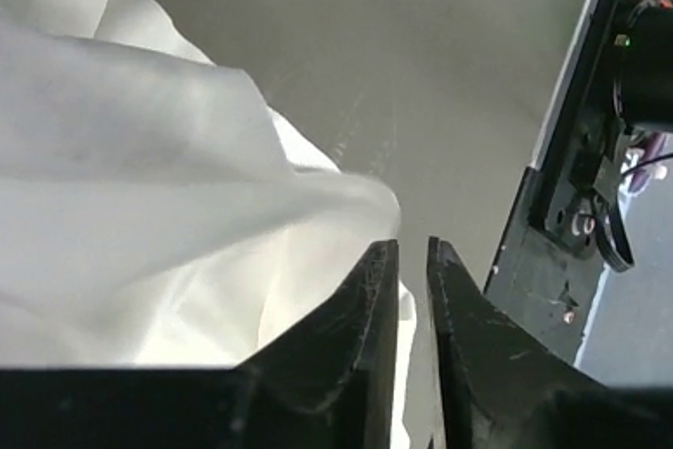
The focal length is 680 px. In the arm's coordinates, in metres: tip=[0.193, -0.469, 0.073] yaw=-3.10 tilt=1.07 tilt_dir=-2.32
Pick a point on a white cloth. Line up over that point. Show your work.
White cloth: pixel (71, 193)
Spot straight below the gripper: (246, 214)
Offset right in the picture ≈ -0.060 m
Offset up in the picture ≈ 0.022 m
Picture right, in the arm's axes = (cos(yaw), sin(yaw)) = (cos(-3.10), sin(-3.10)) = (-0.999, -0.042)
Picture up, in the arm's axes = (-sin(yaw), cos(yaw)) = (0.042, -0.999)
Move = offset right · picture right + offset up · picture up = -0.060 · (-0.999, -0.042) + 0.022 · (0.042, -0.999) = (0.061, -0.019) m
Goal = tip + move = (0.193, -0.469) + (0.061, -0.019) = (0.254, -0.488) m
Length of the move = √(0.061² + (-0.019)²) = 0.064 m
Already lined up (within 0.02 m)? 0.064 ≥ 0.02, so no
